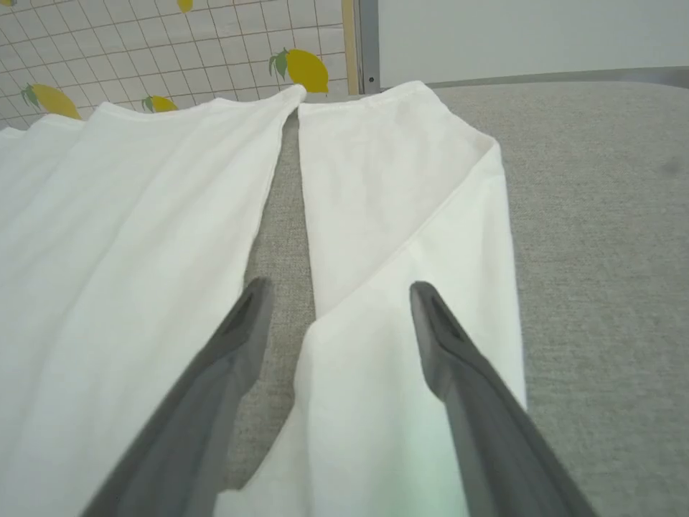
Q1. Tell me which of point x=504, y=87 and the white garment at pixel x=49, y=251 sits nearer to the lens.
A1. That would be the white garment at pixel x=49, y=251.

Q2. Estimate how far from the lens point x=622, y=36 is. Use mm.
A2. I'd estimate 817 mm.

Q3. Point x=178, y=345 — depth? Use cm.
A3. 12.2 cm or so.

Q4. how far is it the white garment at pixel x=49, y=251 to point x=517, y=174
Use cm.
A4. roughly 23.3 cm

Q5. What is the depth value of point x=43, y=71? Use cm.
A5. The camera is 71.7 cm from point x=43, y=71.

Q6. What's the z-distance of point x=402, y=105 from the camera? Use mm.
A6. The camera is 244 mm from point x=402, y=105.

